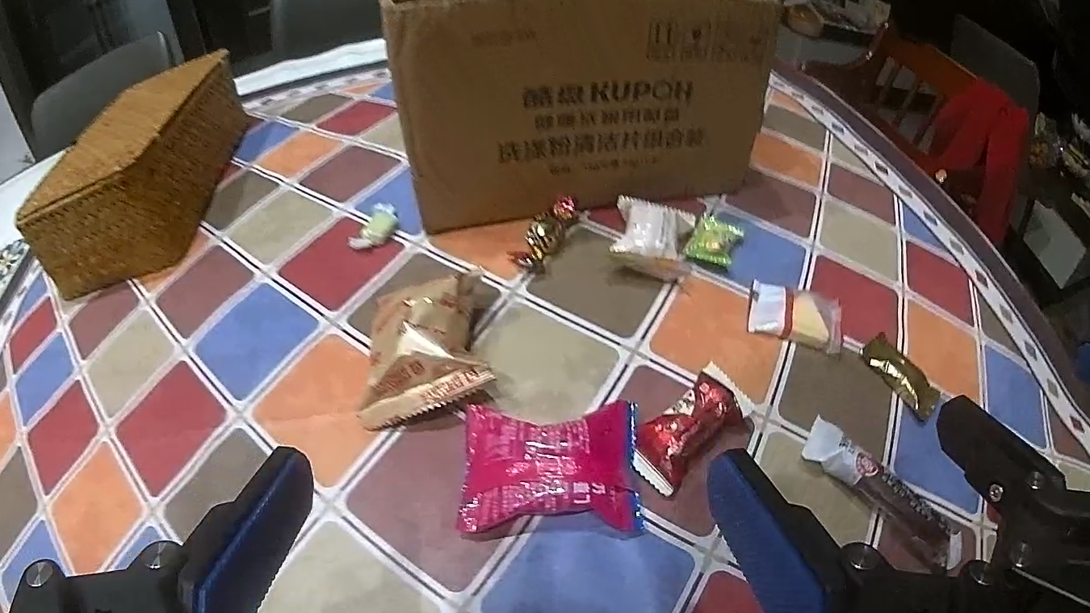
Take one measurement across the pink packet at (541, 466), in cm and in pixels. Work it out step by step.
Actual span ~ 6.7 cm
Endpoints: (467, 466), (629, 466)
Apparent span = 629 - 467 = 162 px
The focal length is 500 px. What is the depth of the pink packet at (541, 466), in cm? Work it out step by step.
Distance from the camera = focal length * actual span / apparent span = 500 * 6.7 / 162 = 20.7 cm
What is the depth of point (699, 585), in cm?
16.9
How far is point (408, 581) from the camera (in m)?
0.18
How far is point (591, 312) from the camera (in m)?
0.27
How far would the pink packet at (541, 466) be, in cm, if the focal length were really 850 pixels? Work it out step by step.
Distance from the camera = focal length * actual span / apparent span = 850 * 6.7 / 162 = 35.2 cm
